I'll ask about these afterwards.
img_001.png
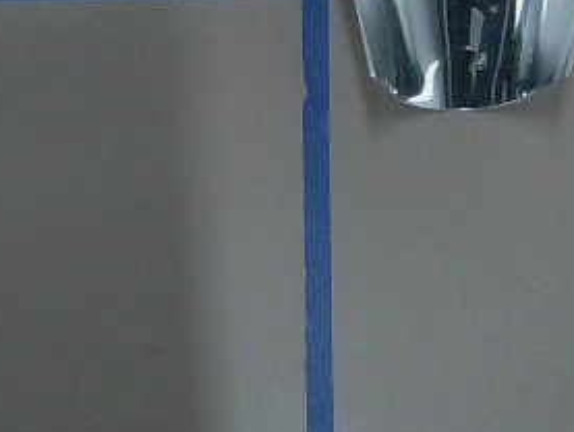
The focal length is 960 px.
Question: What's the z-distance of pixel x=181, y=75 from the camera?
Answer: That's 35.7 centimeters.

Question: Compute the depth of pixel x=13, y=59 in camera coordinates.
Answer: Approximately 35.8 centimeters.

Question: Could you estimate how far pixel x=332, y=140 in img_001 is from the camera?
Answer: It's about 35.9 centimeters away.

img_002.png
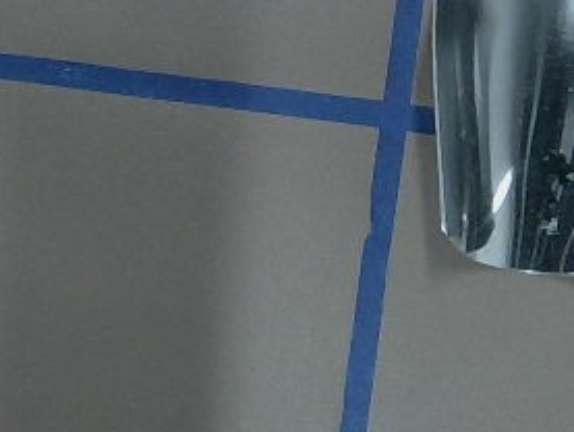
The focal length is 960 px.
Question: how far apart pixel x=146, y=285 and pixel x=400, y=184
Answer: The distance is about 10.2 centimeters.

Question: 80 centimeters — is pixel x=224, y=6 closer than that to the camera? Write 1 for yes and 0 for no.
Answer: 1

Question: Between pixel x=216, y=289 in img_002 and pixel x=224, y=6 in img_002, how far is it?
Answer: That's roughly 10.6 centimeters.

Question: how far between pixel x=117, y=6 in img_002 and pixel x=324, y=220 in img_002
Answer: roughly 11.2 centimeters

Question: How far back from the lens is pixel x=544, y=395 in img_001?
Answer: It's 36.9 centimeters away.

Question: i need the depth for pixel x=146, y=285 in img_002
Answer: The depth is 36.3 centimeters.

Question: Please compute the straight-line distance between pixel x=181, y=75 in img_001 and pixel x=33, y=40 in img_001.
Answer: 5.8 centimeters

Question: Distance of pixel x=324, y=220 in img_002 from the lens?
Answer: Approximately 35.9 centimeters.

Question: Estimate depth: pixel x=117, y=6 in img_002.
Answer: About 35.3 centimeters from the camera.

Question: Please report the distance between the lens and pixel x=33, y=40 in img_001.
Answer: It's 35.7 centimeters away.

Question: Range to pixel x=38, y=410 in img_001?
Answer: It's roughly 37.4 centimeters from the lens.

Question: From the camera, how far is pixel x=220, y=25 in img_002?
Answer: Roughly 35.3 centimeters.

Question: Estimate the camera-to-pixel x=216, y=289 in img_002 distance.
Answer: It's roughly 36.2 centimeters from the lens.

